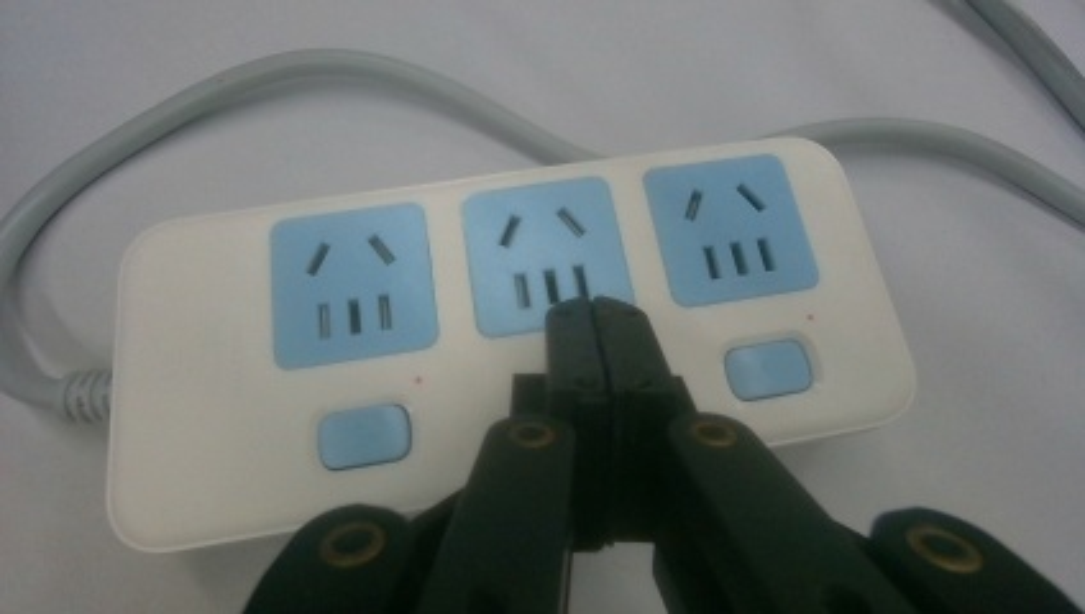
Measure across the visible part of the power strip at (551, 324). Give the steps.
Real size: about 16.2 cm
Edge pixels: (117, 395), (877, 271)
Size in the image = sqrt((877 - 117)^2 + (395 - 271)^2) = 770 px
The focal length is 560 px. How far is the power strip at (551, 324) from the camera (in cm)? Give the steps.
Distance = focal length * real size / size in the image = 560 * 16.2 / 770 = 11.8 cm
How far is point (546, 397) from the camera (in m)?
0.079
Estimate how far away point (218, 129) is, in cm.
15.9
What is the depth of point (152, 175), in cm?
15.5
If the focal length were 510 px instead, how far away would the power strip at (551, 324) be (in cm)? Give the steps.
Distance = focal length * real size / size in the image = 510 * 16.2 / 770 = 10.7 cm
